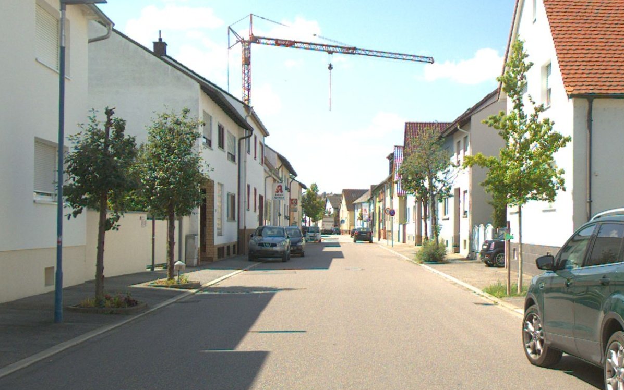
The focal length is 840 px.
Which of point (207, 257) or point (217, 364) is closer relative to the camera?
point (217, 364)

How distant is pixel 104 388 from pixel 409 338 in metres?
4.86

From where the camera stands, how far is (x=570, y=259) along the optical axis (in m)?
8.95

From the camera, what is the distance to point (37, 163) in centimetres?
1832

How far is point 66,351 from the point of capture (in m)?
10.9

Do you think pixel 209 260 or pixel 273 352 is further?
pixel 209 260

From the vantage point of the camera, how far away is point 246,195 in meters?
44.5

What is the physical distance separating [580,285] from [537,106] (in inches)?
710

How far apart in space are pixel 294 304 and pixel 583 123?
9.49 metres

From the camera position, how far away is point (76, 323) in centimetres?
1345

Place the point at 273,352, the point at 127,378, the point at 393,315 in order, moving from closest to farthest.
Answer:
the point at 127,378, the point at 273,352, the point at 393,315

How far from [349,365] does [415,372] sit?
0.82 m

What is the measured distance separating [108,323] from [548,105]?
629 inches

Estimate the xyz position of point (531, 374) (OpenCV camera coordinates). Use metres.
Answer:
(2.37, 1.85, 8.94)

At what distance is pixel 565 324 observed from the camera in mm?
8569

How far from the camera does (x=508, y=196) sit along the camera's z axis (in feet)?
66.9

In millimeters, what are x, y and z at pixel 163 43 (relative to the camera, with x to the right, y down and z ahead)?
(-7787, -7582, 45038)

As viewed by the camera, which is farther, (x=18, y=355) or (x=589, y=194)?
(x=589, y=194)

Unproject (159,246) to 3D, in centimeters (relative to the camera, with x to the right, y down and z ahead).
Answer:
(-514, 167, 2861)

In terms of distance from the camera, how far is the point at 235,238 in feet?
141

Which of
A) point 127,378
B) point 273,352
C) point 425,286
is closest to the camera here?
point 127,378

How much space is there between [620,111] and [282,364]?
15005 mm

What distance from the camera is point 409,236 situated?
76174 mm
